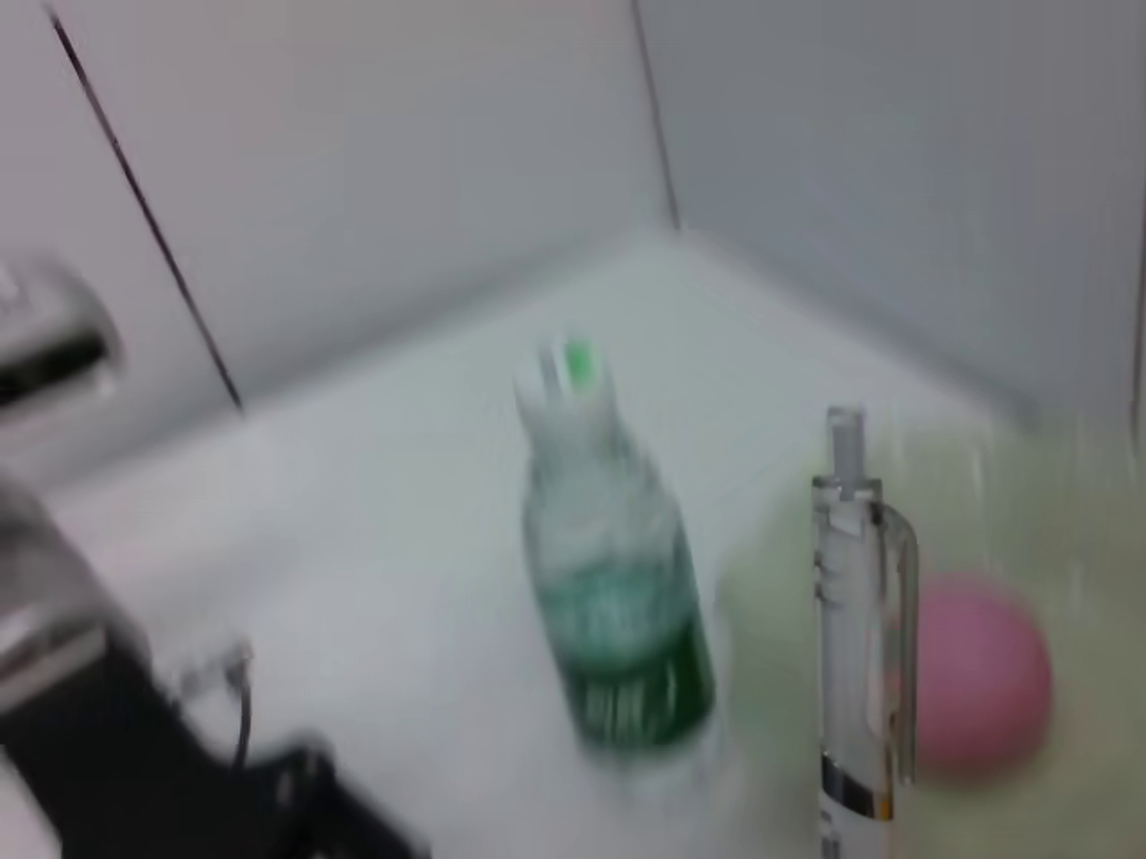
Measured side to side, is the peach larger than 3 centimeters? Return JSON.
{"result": true}
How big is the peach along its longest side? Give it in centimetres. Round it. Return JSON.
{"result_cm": 7}
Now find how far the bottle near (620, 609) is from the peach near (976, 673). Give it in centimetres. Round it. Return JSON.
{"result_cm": 13}
